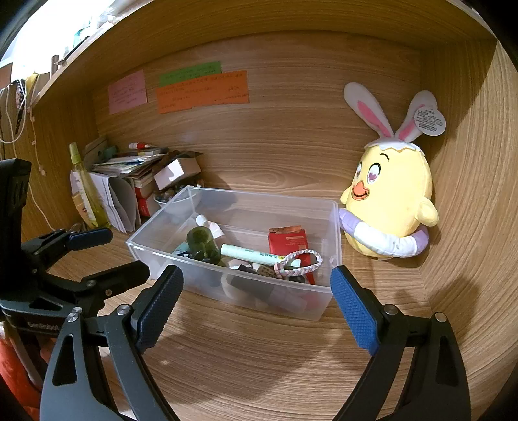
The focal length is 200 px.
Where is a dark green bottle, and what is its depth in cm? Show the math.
Pixel: (202, 243)
Opposite edges: (188, 249), (216, 243)
Size in pixels = √((216 − 188)² + (249 − 243)²) = 29 px
True size ≈ 3.9 cm
Depth = focal length × true size ÷ size in pixels = 200 × 3.9 ÷ 29 = 26.9 cm
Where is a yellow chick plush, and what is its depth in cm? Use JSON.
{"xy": [393, 201], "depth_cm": 20.4}
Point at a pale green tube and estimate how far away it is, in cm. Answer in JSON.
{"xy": [249, 254], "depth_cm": 25.9}
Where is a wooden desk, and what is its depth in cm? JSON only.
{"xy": [259, 362], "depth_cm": 16.8}
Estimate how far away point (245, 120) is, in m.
0.34
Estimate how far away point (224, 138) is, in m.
0.37
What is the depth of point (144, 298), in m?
0.08
